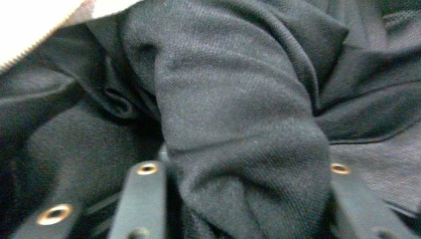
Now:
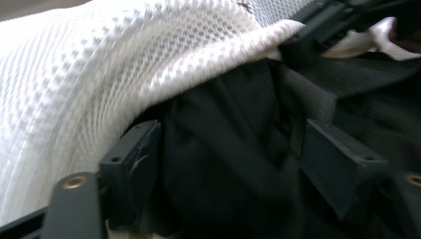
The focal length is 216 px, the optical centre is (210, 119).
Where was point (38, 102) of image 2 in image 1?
out of view
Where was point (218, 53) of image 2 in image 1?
out of view
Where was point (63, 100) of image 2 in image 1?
out of view
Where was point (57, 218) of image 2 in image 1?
on the gripper
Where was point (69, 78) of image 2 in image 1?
out of view
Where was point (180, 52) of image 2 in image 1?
out of view
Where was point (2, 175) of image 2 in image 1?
out of view
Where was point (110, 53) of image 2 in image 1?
out of view
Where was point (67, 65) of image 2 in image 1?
out of view
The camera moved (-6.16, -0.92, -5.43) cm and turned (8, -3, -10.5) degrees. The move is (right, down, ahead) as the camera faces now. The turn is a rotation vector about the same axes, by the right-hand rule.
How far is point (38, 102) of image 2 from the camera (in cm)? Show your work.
In image 1: out of view, so can't triangulate
Estimated depth ≈ 8.8 cm
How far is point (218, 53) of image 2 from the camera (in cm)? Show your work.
In image 1: out of view, so can't triangulate
Estimated depth ≈ 9.7 cm
